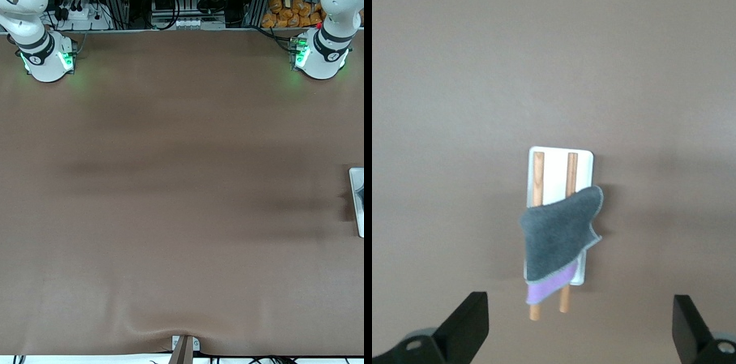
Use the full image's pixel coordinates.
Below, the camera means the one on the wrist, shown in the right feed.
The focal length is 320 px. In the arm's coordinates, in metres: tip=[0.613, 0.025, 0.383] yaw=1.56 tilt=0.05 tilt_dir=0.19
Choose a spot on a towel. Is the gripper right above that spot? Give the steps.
Towel: at (558, 234)
Where the gripper would land: (592, 209)
Gap right in the picture ≈ -0.047 m
Gap up in the picture ≈ -0.030 m
Picture right, in the arm's axes = (cos(yaw), sin(yaw)) = (cos(1.56), sin(1.56)) = (0.011, 1.000)
Picture up, in the arm's axes = (-sin(yaw), cos(yaw)) = (-1.000, 0.011)
Move = gap right * picture right + gap up * picture up = -0.047 * (0.011, 1.000) + (-0.030) * (-1.000, 0.011) = (0.029, -0.047) m
Goal = tip + move = (0.613, 0.025) + (0.029, -0.047) = (0.642, -0.022) m
Distance to move = sqrt(0.029^2 + (-0.047)^2) = 0.055 m
Lined up (within 0.02 m)? 0.055 >= 0.02, so no
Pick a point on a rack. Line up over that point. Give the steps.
Rack: at (554, 161)
Where the gripper would land: (592, 209)
Gap right in the picture ≈ -0.063 m
Gap up in the picture ≈ 0.069 m
Picture right, in the arm's axes = (cos(yaw), sin(yaw)) = (cos(1.56), sin(1.56)) = (0.011, 1.000)
Picture up, in the arm's axes = (-sin(yaw), cos(yaw)) = (-1.000, 0.011)
Move = gap right * picture right + gap up * picture up = -0.063 * (0.011, 1.000) + 0.069 * (-1.000, 0.011) = (-0.070, -0.062) m
Goal = tip + move = (0.613, 0.025) + (-0.070, -0.062) = (0.543, -0.037) m
Distance to move = sqrt((-0.070)^2 + (-0.062)^2) = 0.094 m
Lined up before the move (within 0.02 m)? 0.094 >= 0.02, so no
